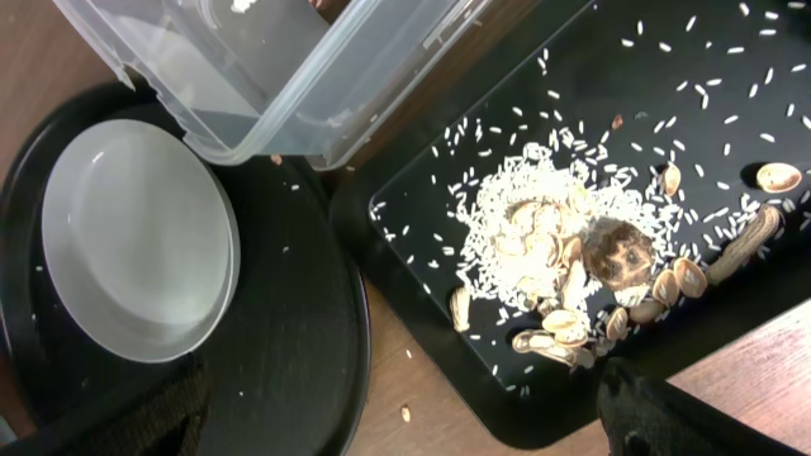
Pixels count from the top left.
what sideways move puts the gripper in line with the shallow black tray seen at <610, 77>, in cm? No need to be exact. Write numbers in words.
Right eleven centimetres.

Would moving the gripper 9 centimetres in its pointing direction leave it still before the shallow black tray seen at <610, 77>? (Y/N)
Y.

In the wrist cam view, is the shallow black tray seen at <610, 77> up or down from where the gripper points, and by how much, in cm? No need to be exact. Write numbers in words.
Up five centimetres.

